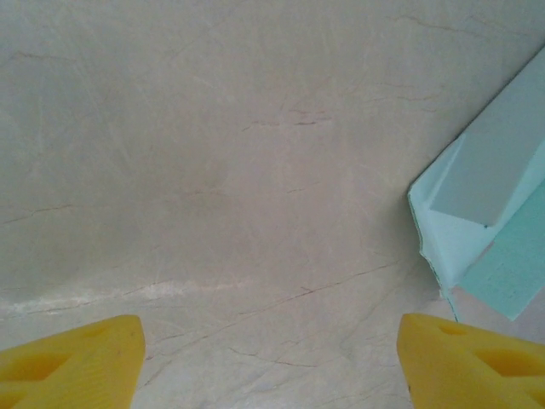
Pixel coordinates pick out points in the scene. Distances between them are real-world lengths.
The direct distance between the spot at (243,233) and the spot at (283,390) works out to 0.10 m.
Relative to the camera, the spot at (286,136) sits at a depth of 0.13 m.
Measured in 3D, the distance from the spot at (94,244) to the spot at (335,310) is 0.12 m.
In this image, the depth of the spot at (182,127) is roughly 0.11 m.
